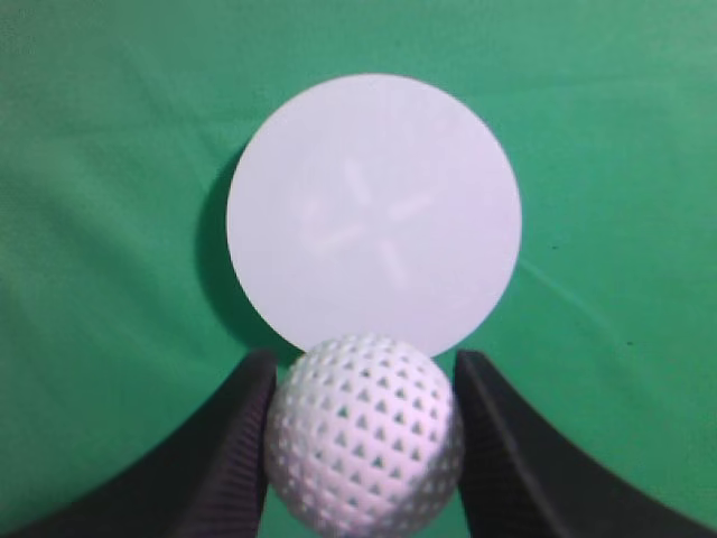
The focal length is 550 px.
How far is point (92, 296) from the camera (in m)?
0.247
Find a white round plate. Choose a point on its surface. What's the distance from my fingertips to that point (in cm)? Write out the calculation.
Where the fingertips would meet: at (369, 395), depth ≈ 12.0 cm
White round plate: at (374, 207), depth ≈ 22.3 cm
Forward = object depth − fingertip depth = 22.3 − 12.0 = 10.3 cm
Right of the fingertips ≈ 0.4 cm
Down from the fingertips ≈ -4.9 cm
Straight-line distance = √(forward² + right² + down²) = √(10.3² + 0.4² + (-4.9)²) = 11.4 cm
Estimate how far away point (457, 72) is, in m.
0.227
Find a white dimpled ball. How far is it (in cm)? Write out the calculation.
Pixel: (364, 453)
Edges: (266, 436), (462, 436)
Span in the image = 462 − 266 = 196 px
Physical span ≈ 3.5 cm
Distance = focal length × physical span ÷ span in the image = 550 × 3.5 ÷ 196 = 9.8 cm
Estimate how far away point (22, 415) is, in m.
0.251
